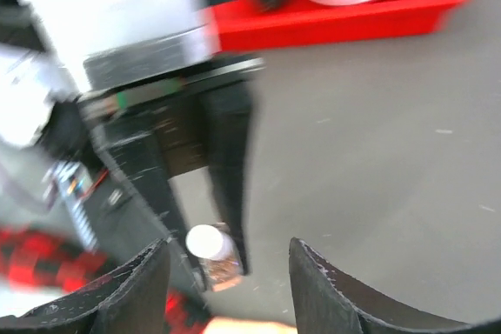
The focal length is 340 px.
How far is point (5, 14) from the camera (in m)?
0.184
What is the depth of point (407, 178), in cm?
45.2
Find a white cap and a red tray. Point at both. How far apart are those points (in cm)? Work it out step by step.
White cap: pixel (207, 242), depth ≈ 16.1 cm
Red tray: pixel (414, 11), depth ≈ 43.1 cm
Difference in the image plane ≈ 35.4 cm
Depth difference = 43.1 − 16.1 = 27.0 cm
Distance = √(difference in the image plane² + depth difference²) = √(35.4² + 27.0²) = 44.5 cm
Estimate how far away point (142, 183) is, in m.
0.160
